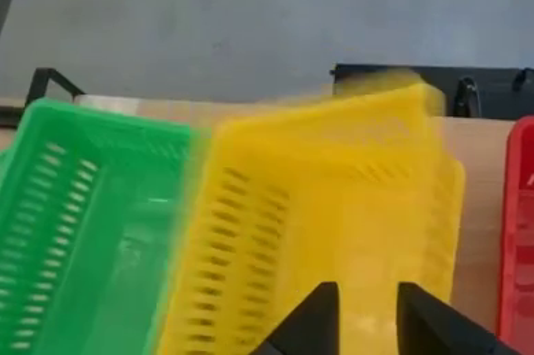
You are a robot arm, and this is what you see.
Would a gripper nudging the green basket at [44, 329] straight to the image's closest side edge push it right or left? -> left
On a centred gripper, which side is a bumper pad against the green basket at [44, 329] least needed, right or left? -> right
